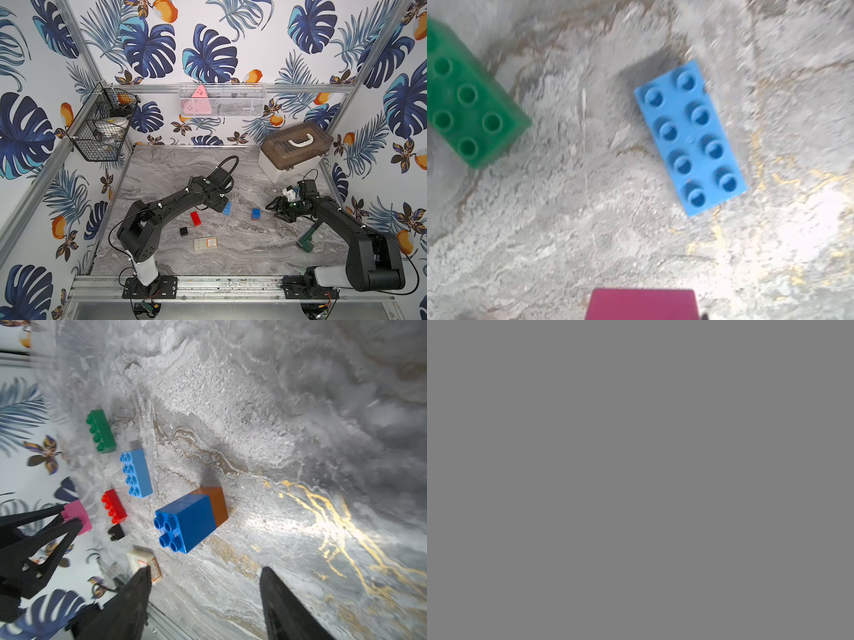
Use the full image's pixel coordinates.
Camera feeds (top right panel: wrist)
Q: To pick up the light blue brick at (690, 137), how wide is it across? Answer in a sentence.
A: It measures about 1.2 inches.
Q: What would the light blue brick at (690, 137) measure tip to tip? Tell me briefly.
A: Maybe 2.5 inches.
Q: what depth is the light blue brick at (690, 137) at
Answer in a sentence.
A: I'd estimate 6.3 inches.
